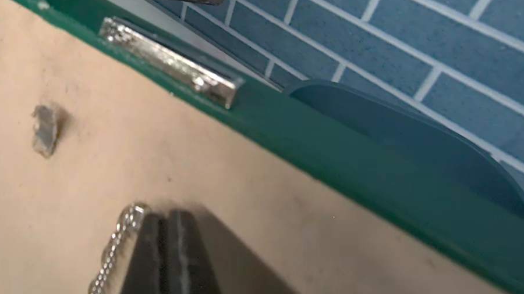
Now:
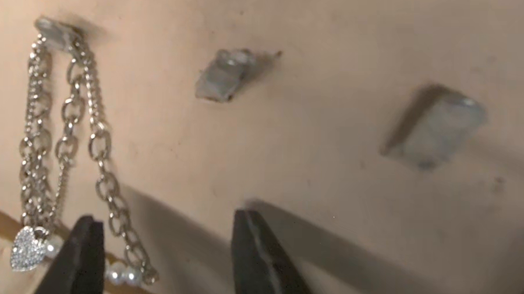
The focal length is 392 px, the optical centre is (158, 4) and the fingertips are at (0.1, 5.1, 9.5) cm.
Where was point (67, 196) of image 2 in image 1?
out of view
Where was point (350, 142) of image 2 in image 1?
out of view
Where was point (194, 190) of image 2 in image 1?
out of view
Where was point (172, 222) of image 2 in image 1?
out of view
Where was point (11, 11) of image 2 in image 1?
[101, 181]
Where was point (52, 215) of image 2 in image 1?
out of view
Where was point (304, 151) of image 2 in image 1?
out of view
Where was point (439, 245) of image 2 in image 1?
out of view
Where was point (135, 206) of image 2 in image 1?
out of view
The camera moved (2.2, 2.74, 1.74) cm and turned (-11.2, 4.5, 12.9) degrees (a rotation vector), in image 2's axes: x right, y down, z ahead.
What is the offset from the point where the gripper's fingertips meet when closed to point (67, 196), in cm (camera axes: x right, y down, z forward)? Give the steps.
Same point in image 1: out of view, so can't triangulate
Depth by eye ≈ 11.6 cm
Right of the camera ≈ -2.7 cm
Down from the camera ≈ 5.3 cm
From the fingertips = (right, down, depth) - fingertips = (-2.7, 5.3, 11.6) - (0.1, 5.1, 9.5) = (-2.8, 0.2, 2.1) cm
If I closed now, would that point be between the fingertips? no
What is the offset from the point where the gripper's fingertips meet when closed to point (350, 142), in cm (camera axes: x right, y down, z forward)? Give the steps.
Same point in image 1: out of view, so can't triangulate
Depth by eye ≈ 7.9 cm
Right of the camera ≈ 3.9 cm
Down from the camera ≈ 2.6 cm
From the fingertips = (right, down, depth) - fingertips = (3.9, 2.6, 7.9) - (0.1, 5.1, 9.5) = (3.8, -2.5, -1.6) cm
If I closed now, would that point be between the fingertips? no
